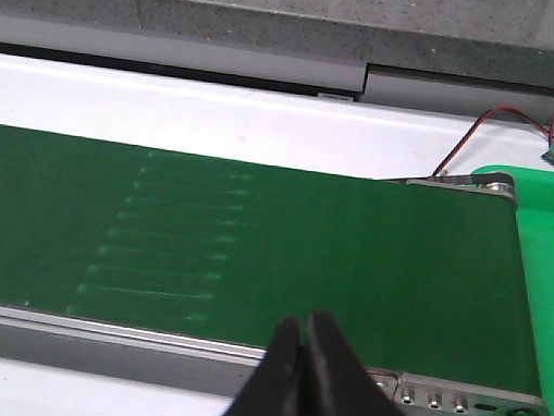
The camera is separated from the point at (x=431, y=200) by 377 mm.
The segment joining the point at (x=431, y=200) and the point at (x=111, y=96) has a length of 353 mm.
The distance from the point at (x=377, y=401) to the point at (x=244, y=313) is 242 mm.
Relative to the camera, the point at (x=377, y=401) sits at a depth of 78 mm.
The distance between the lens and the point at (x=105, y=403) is 348 mm.
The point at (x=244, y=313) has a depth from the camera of 315 mm.
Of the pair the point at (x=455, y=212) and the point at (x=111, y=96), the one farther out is the point at (x=111, y=96).
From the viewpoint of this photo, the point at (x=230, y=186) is 384 mm away.
